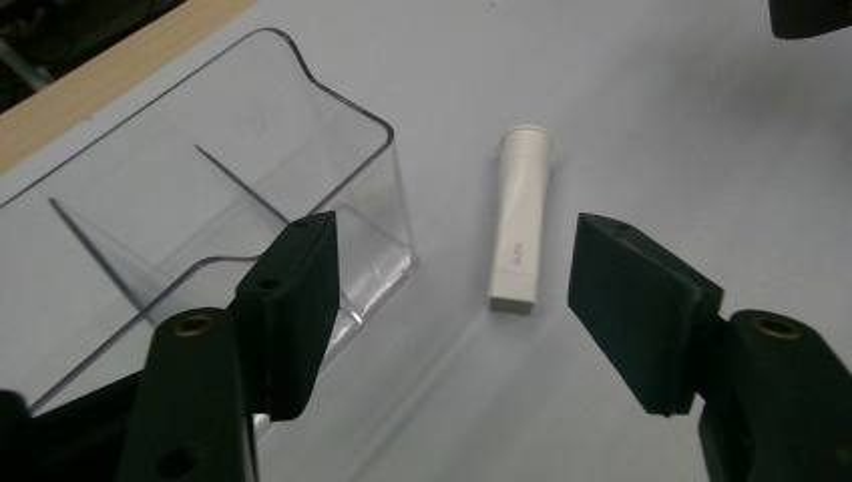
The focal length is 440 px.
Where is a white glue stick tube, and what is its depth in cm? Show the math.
Position in the image: (525, 145)
Edges: (499, 217), (541, 221)
Size in the image = sqrt((541 - 499)^2 + (221 - 217)^2) = 42 px
Actual size: about 1.8 cm
Depth = focal length * actual size / size in the image = 440 * 1.8 / 42 = 18.9 cm
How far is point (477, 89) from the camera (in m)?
0.266
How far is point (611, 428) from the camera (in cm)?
16.8
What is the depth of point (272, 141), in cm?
17.0
